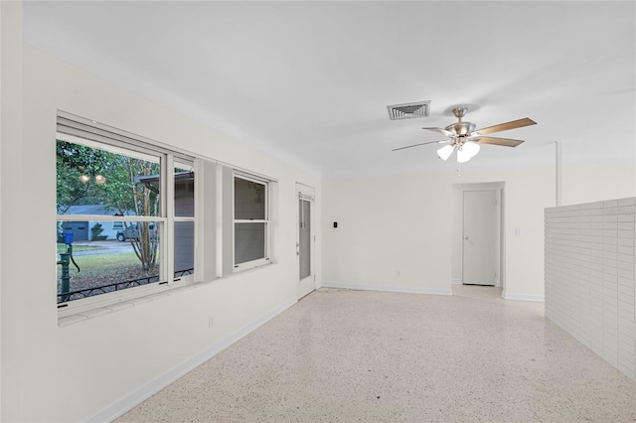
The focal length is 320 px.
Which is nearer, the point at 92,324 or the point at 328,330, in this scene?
the point at 92,324

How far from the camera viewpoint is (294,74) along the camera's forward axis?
2.22m

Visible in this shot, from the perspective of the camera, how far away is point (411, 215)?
19.9 feet

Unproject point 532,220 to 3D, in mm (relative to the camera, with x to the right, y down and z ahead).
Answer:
(3635, 160, 5496)

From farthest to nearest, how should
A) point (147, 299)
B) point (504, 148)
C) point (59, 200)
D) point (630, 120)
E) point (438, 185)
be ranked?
1. point (438, 185)
2. point (504, 148)
3. point (630, 120)
4. point (147, 299)
5. point (59, 200)

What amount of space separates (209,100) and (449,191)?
4.63 m

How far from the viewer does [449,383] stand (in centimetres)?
266

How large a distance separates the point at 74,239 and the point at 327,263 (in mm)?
4896

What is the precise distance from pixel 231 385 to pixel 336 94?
8.14ft

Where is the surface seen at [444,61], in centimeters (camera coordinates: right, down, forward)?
(79, -94, 202)

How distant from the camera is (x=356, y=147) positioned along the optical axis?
4.28 meters

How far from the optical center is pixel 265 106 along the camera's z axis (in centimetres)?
283

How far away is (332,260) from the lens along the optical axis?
6555 millimetres

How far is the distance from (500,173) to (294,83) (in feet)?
15.5

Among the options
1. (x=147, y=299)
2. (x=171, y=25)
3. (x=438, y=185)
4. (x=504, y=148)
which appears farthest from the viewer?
(x=438, y=185)

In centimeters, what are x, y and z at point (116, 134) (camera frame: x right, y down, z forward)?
(-144, -55, 232)

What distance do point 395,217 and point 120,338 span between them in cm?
491

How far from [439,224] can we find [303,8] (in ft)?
16.8

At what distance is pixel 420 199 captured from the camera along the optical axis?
604cm

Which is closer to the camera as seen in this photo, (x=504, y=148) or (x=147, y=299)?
(x=147, y=299)

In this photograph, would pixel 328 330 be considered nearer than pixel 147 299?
No

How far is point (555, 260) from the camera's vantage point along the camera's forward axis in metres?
4.30

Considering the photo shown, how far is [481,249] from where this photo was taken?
661cm
